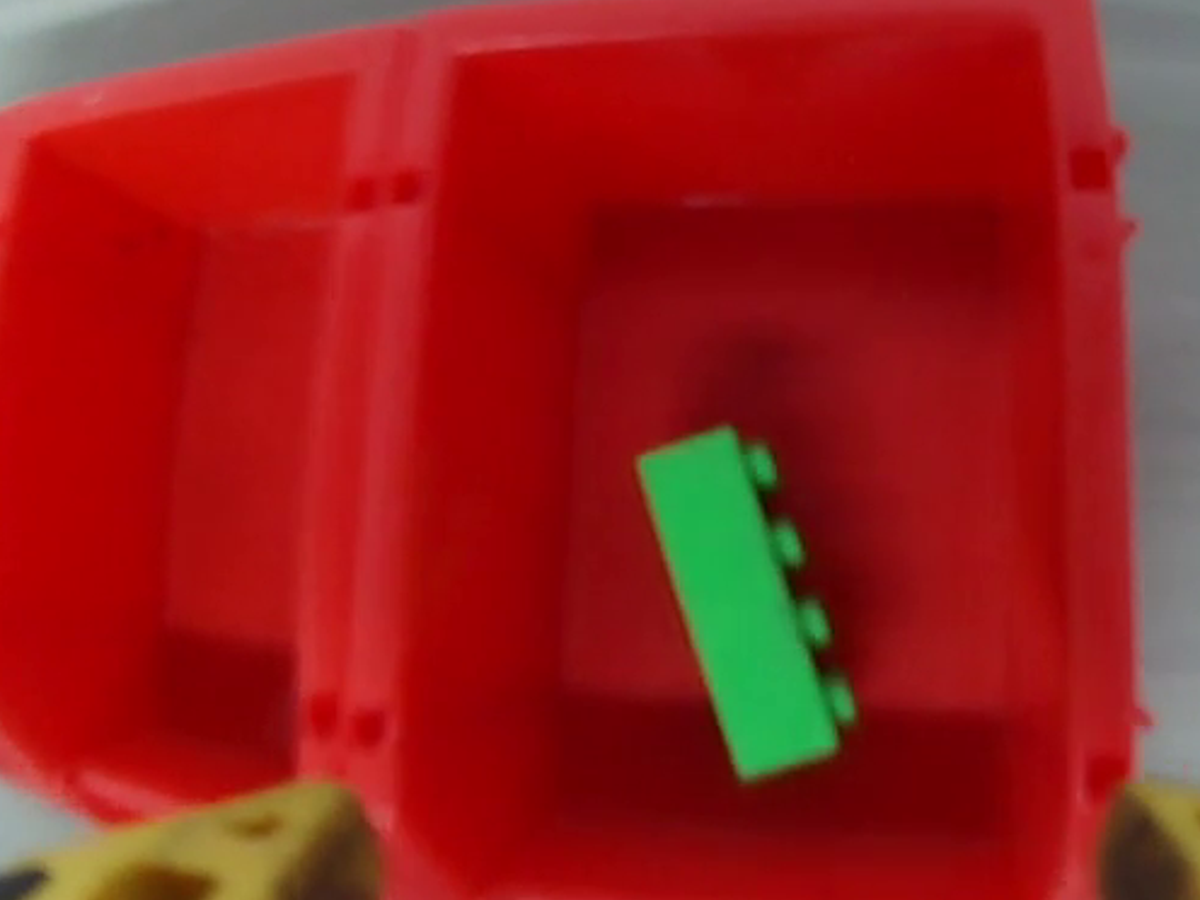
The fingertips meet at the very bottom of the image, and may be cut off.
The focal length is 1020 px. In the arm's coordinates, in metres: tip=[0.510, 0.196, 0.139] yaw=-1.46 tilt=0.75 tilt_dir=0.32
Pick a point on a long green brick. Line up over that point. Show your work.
Long green brick: at (787, 710)
Going straight down, the gripper lands at: (868, 714)
Error right in the picture ≈ -0.012 m
Error up in the picture ≈ 0.005 m
Picture right, in the arm's axes = (cos(yaw), sin(yaw)) = (cos(-1.46), sin(-1.46)) = (0.111, -0.994)
Picture up, in the arm's axes = (-sin(yaw), cos(yaw)) = (0.994, 0.111)
Move = error right * picture right + error up * picture up = -0.012 * (0.111, -0.994) + 0.005 * (0.994, 0.111) = (0.004, 0.012) m
Target = tip + move = (0.510, 0.196) + (0.004, 0.012) = (0.514, 0.208) m
Length of the move = sqrt(0.004^2 + 0.012^2) = 0.013 m
Lined up already (within 0.02 m)? 0.013 < 0.02, so yes
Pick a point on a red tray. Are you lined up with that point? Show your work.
Red tray: at (235, 393)
Going straight down, the gripper lands at: (868, 714)
Error right in the picture ≈ -0.164 m
Error up in the picture ≈ 0.075 m
Picture right, in the arm's axes = (cos(yaw), sin(yaw)) = (cos(-1.46), sin(-1.46)) = (0.111, -0.994)
Picture up, in the arm's axes = (-sin(yaw), cos(yaw)) = (0.994, 0.111)
Move = error right * picture right + error up * picture up = -0.164 * (0.111, -0.994) + 0.075 * (0.994, 0.111) = (0.056, 0.171) m
Target = tip + move = (0.510, 0.196) + (0.056, 0.171) = (0.566, 0.367) m
Length of the move = sqrt(0.056^2 + 0.171^2) = 0.180 m
Lined up (within 0.02 m)? 0.180 >= 0.02, so no
